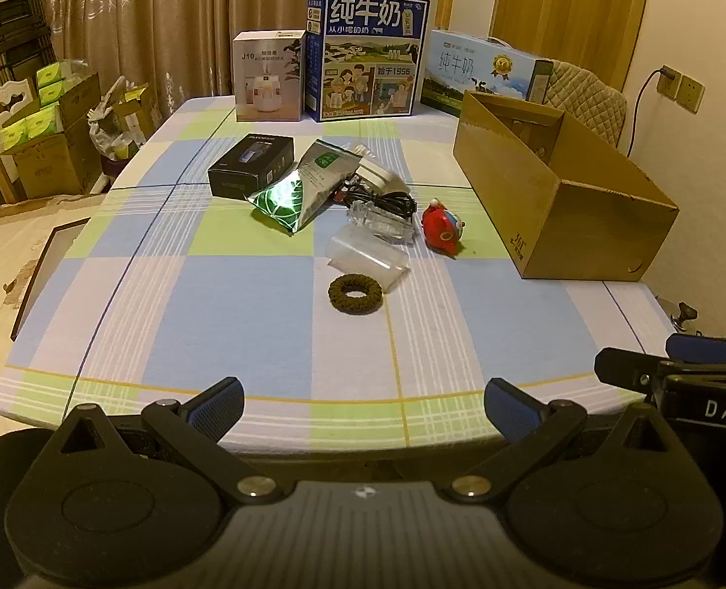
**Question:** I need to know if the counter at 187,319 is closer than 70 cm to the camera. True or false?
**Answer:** true

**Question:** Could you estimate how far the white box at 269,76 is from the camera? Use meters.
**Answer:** 0.601 m

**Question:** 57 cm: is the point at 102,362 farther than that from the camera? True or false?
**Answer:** false

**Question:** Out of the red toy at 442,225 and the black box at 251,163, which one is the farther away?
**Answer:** the black box

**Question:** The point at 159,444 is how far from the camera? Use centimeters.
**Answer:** 7.6 cm

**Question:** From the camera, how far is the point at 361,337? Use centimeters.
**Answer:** 32.5 cm

